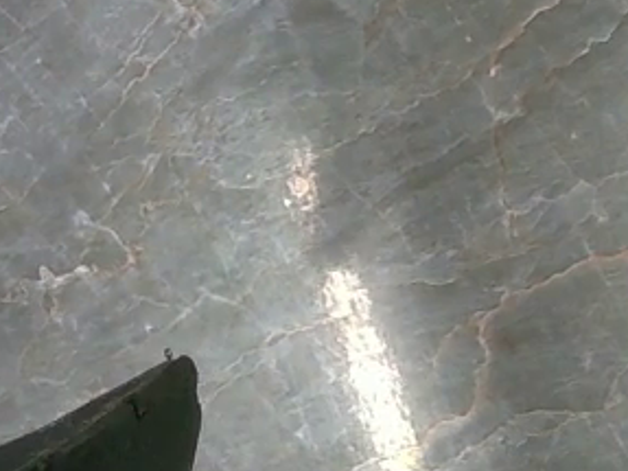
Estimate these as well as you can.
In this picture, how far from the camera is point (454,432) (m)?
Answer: Close to 0.325 m.
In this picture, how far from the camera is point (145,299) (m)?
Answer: Close to 0.331 m.
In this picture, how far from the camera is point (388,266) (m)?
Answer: Close to 0.318 m.
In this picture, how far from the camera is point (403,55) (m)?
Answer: Close to 0.306 m.
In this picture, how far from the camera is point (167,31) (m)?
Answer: Close to 0.315 m.
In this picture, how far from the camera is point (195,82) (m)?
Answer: Close to 0.316 m.
